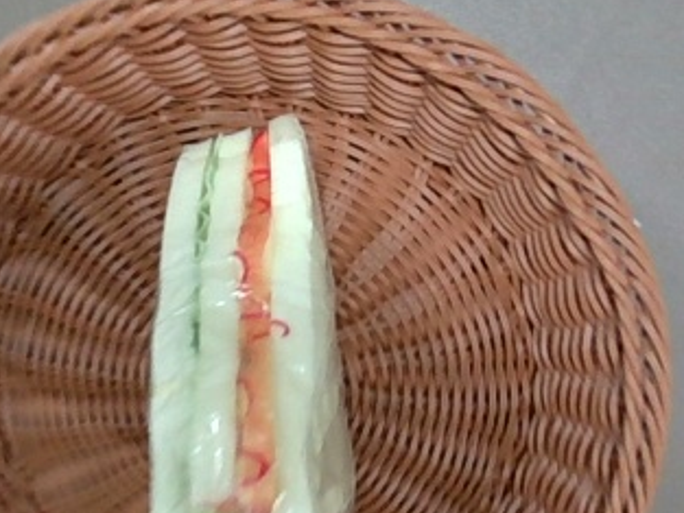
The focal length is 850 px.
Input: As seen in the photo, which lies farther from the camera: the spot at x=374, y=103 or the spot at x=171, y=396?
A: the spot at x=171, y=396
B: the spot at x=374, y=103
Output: B: the spot at x=374, y=103
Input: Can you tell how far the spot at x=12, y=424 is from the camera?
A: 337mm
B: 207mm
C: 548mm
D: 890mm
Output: A: 337mm
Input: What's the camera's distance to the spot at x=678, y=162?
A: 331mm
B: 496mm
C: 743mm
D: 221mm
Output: A: 331mm
